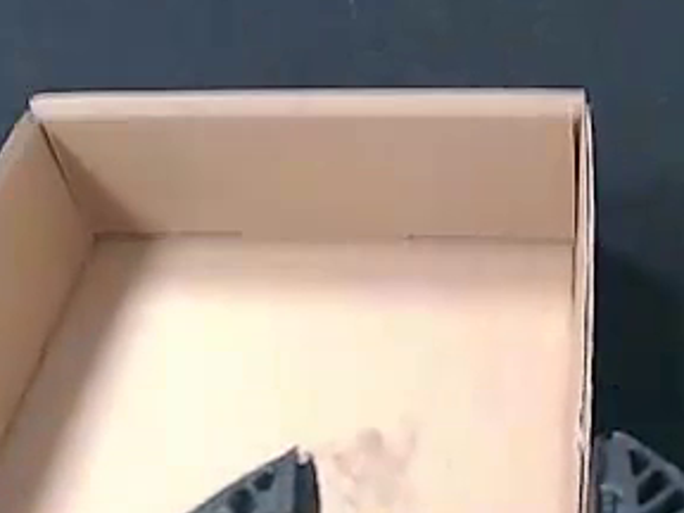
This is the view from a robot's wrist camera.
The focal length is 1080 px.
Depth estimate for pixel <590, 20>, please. 380mm.
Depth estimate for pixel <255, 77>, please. 392mm.
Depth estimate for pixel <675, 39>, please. 365mm.
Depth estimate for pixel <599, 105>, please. 351mm.
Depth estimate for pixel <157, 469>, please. 299mm.
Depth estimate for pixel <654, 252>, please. 305mm.
